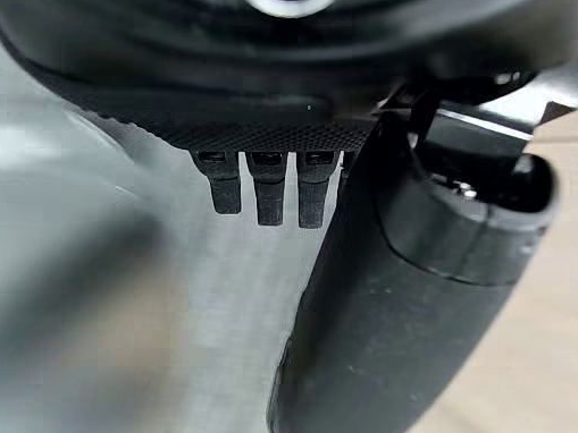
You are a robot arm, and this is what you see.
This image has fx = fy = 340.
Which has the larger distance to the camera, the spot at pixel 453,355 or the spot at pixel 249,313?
The spot at pixel 249,313.
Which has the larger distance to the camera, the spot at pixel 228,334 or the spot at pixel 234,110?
The spot at pixel 228,334.
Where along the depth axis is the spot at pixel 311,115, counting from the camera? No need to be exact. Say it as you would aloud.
Sixty-five millimetres.
